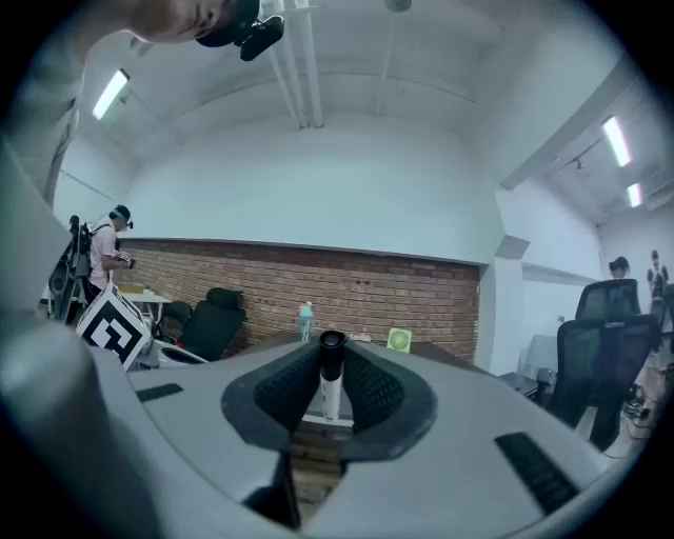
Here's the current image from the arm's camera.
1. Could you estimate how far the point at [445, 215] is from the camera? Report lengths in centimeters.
114.5 cm or so.
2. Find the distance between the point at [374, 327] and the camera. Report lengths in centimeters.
The camera is 116.3 cm from the point at [374, 327].
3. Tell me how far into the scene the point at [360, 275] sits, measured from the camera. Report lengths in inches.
The depth is 49.0 in.
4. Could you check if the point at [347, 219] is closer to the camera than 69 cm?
No
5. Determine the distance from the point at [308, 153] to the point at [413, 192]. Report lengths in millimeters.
That's roughly 1040 mm.
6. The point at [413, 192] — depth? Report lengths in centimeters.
Depth: 119.8 cm.
